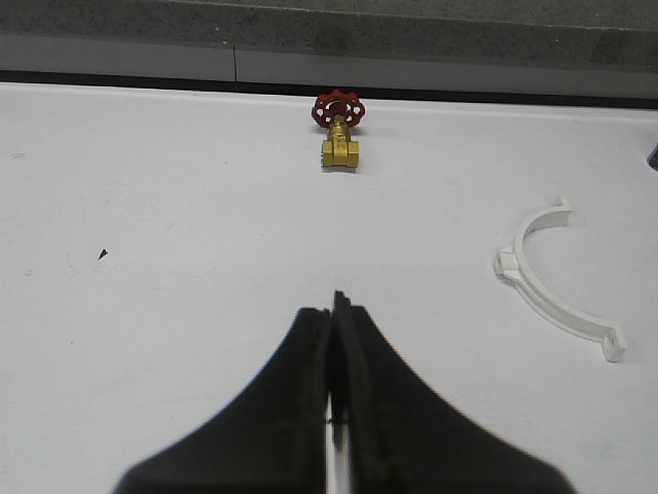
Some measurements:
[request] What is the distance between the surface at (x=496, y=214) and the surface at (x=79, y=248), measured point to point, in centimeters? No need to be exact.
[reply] Best guess: 35 cm.
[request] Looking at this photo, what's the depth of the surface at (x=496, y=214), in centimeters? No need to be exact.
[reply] It's 45 cm away.
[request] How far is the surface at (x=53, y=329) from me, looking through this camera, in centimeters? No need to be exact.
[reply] The depth is 34 cm.
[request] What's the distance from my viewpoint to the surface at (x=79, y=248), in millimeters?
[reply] I'd estimate 391 mm.
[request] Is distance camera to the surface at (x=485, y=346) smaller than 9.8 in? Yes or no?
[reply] No
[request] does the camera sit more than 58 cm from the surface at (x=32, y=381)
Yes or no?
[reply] No
